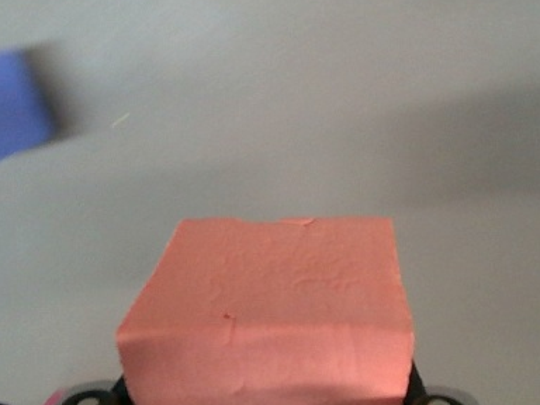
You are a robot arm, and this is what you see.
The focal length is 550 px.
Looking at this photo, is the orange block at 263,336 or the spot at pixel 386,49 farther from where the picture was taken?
The spot at pixel 386,49.

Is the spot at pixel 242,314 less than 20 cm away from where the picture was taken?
Yes.

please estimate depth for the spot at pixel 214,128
About 33.4 cm.

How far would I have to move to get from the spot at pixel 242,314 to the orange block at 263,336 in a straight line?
About 0.8 cm.

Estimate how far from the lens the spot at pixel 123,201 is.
About 36.5 cm.

